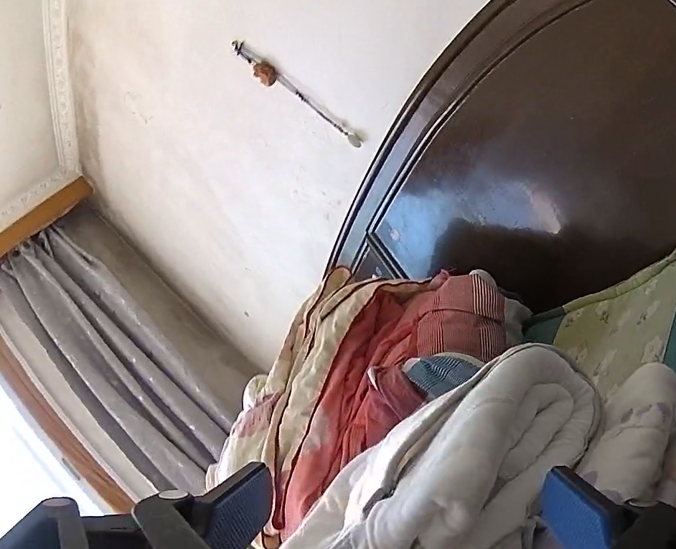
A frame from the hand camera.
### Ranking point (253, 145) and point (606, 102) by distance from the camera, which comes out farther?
Point (253, 145)

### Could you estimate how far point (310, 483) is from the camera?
625 mm

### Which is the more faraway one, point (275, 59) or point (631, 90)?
Point (275, 59)

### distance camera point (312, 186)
1200 mm

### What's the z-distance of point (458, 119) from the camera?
729 mm

